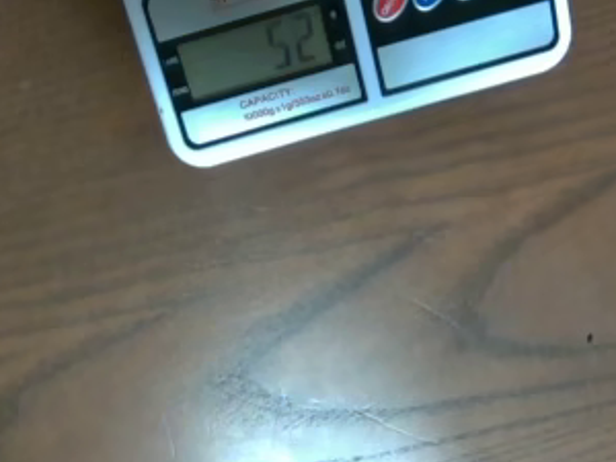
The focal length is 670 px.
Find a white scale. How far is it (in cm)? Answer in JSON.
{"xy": [311, 33], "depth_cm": 23.4}
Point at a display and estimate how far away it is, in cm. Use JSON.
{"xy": [274, 48], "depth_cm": 23.4}
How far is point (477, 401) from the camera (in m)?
0.277
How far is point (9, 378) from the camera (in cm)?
26.8
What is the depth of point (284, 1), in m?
0.230
